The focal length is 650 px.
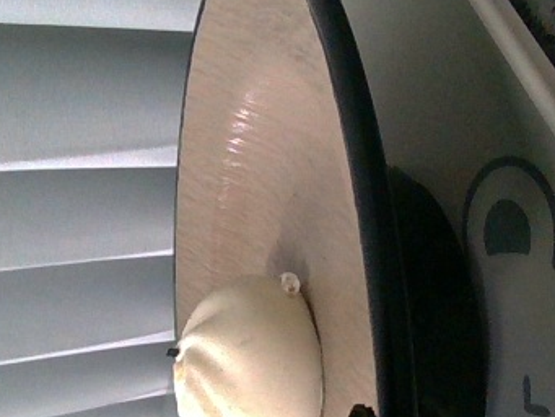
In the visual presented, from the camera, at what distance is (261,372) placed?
0.17 metres

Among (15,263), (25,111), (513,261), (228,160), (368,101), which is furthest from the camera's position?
(15,263)

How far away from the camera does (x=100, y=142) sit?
42.7 centimetres

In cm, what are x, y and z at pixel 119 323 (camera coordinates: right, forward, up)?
(-15.3, 63.4, -11.2)

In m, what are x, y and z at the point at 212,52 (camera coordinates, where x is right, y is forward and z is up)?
(-0.020, 0.207, 0.047)

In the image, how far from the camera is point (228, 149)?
22.6cm

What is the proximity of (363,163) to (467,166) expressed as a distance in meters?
0.08

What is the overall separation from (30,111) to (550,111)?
355mm

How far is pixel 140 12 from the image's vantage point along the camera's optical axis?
1.185 ft

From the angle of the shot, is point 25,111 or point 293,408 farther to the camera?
point 25,111

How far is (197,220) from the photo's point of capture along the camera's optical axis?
0.26m

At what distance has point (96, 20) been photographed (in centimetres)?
36.1

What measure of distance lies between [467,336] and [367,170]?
0.266 feet

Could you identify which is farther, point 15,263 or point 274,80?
point 15,263

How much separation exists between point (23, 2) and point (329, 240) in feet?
0.82

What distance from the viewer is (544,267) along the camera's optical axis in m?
0.13

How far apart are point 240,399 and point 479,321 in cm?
6.8

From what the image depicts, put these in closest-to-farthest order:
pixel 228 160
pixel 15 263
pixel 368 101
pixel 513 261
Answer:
pixel 368 101 → pixel 513 261 → pixel 228 160 → pixel 15 263

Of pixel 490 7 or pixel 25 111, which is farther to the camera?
pixel 25 111

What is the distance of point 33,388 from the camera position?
708mm

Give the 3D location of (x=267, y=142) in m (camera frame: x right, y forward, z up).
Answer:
(-0.003, 0.201, 0.020)

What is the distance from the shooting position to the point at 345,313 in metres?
0.16
